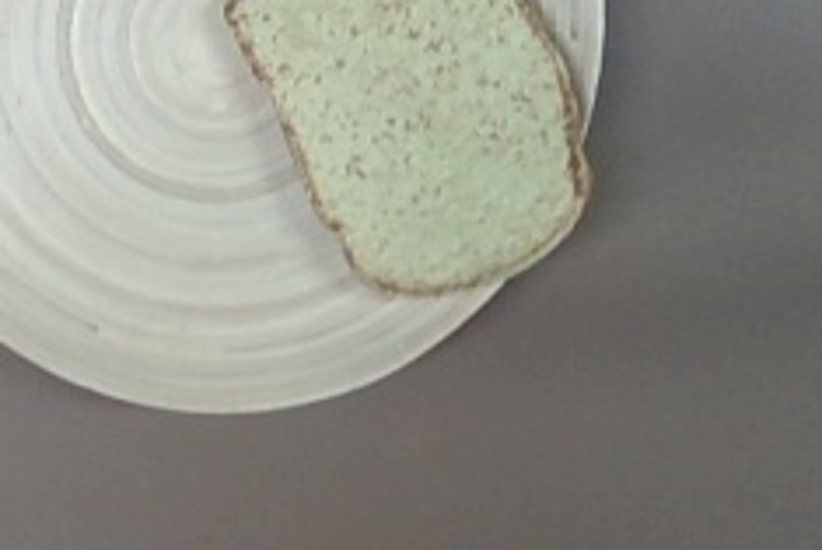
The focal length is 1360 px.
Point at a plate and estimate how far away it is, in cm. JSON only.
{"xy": [68, 12], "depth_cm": 56.3}
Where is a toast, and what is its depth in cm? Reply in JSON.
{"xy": [417, 92], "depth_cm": 53.4}
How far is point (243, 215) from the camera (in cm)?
57.8
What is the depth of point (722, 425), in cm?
60.5
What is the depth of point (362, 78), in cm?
53.9
